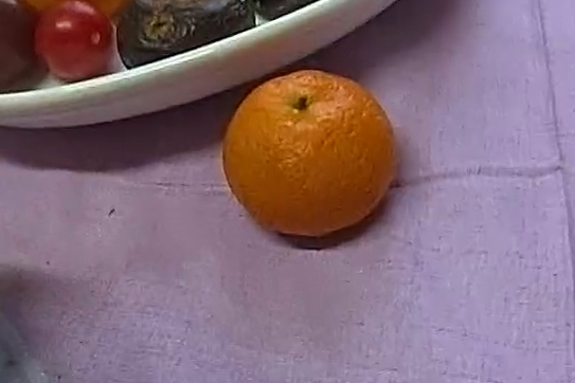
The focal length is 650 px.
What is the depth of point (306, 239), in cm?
16.9
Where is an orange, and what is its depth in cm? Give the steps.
Position in the image: (311, 149)
Opposite edges: (227, 179), (391, 128)
Span in the image = √((391 − 227)² + (179 − 128)²) = 172 px
Physical span ≈ 4.2 cm
Depth = focal length × physical span / span in the image = 650 × 4.2 / 172 = 15.9 cm
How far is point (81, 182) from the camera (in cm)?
19.5
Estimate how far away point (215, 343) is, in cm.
15.5
